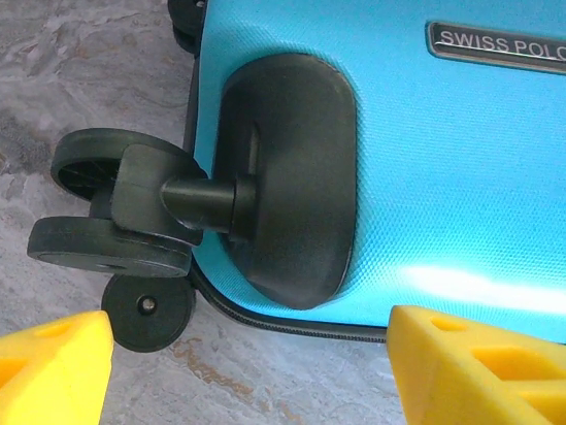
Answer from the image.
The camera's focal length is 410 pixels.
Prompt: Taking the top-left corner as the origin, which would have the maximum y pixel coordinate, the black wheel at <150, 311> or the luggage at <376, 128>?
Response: The black wheel.

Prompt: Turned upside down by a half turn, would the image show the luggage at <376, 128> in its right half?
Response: No.

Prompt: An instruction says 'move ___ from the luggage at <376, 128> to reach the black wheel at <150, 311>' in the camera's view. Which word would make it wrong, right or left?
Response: Right.

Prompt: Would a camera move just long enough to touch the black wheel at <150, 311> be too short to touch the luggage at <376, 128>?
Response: No.

